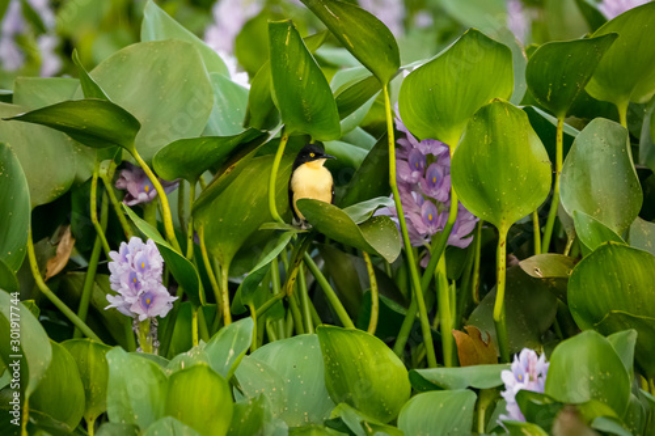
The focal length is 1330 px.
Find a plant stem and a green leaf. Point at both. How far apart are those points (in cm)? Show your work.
Plant stem: at (406, 238), depth ≈ 145.0 cm
Green leaf: at (88, 122), depth ≈ 142.3 cm
Difference in the image plane ≈ 36.5 cm
Depth difference = 145.0 - 142.3 = 2.7 cm
Distance = sqrt(difference in the image plane^2 + depth difference^2) = sqrt(36.5^2 + 2.7^2) = 36.6 cm
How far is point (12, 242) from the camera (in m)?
1.44
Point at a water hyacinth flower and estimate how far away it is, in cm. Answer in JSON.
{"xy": [427, 191], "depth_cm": 152.5}
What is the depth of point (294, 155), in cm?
156.1
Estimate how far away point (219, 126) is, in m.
1.69
